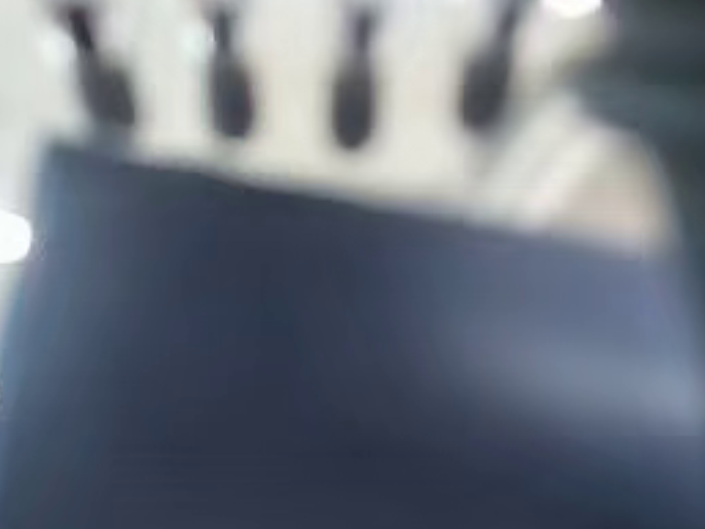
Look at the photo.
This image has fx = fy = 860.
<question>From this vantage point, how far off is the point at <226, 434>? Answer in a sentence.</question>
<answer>Relative to the camera, the point at <226, 434> sits at a depth of 143 mm.</answer>
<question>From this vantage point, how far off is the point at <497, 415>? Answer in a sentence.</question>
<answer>Relative to the camera, the point at <497, 415> sits at a depth of 157 mm.</answer>
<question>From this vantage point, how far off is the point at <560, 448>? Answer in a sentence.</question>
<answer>Relative to the camera, the point at <560, 448> sits at a depth of 156 mm.</answer>
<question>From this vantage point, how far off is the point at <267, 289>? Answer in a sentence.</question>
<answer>Relative to the camera, the point at <267, 289> sits at a depth of 161 mm.</answer>
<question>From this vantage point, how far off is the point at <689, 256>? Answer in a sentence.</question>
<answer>Relative to the camera, the point at <689, 256> sits at a depth of 78 mm.</answer>
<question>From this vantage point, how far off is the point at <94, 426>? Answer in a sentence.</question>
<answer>Relative to the camera, the point at <94, 426> sits at a depth of 138 mm.</answer>
